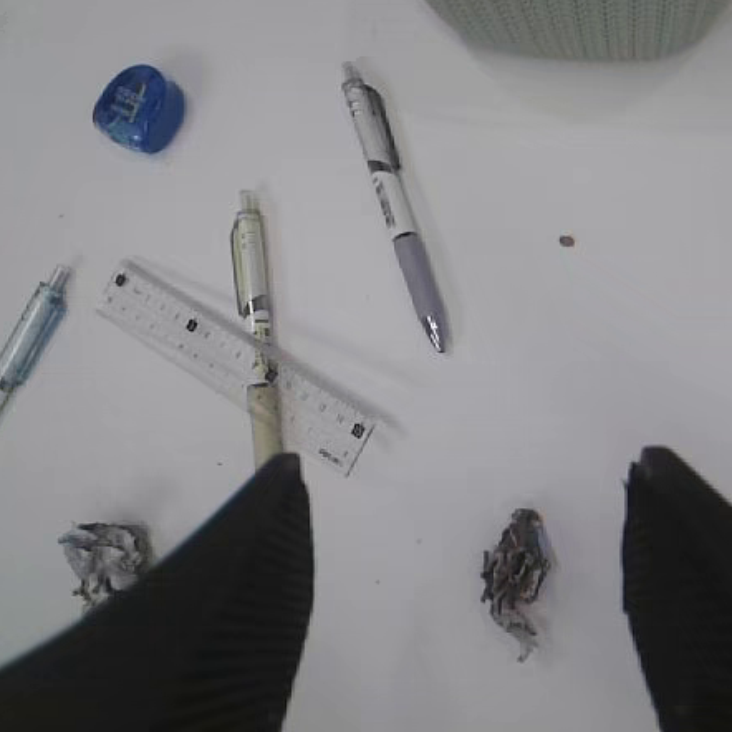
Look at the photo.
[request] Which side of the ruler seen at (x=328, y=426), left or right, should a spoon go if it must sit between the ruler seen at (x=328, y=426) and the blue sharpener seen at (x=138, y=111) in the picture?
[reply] Left.
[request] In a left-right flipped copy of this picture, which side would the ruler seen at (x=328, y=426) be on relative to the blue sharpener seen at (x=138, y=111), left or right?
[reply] Left.
